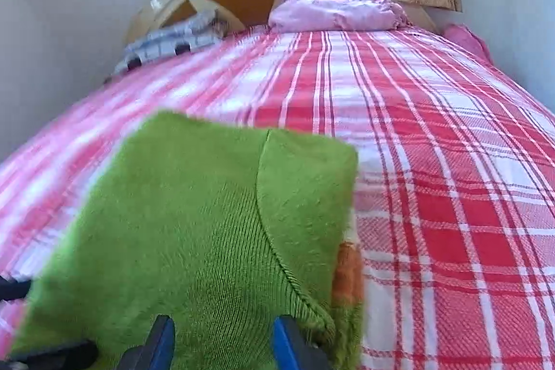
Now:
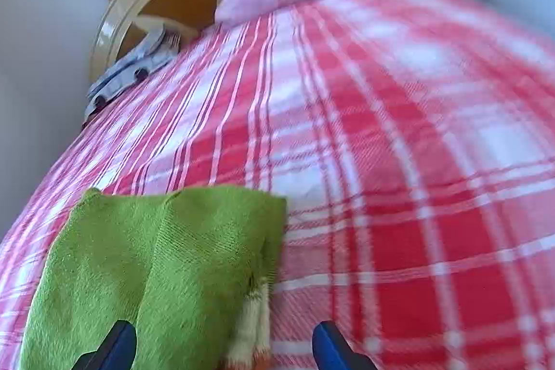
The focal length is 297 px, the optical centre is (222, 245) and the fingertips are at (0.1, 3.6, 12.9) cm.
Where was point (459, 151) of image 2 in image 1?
[480, 165]
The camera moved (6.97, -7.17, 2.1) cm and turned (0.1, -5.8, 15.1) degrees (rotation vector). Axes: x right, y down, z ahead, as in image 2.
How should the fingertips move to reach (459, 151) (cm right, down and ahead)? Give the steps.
Match in image 1: (480, 165)
Lens distortion: too large to triangulate
Depth by eye ≈ 14.4 cm
Right of the camera ≈ 15.9 cm
Down from the camera ≈ -6.3 cm
Offset = (right, down, depth) - fingertips = (15.9, -6.3, 14.4) - (0.1, 3.6, 12.9) = (15.8, -9.9, 1.5) cm
If I closed now, would that point be between the fingertips? no
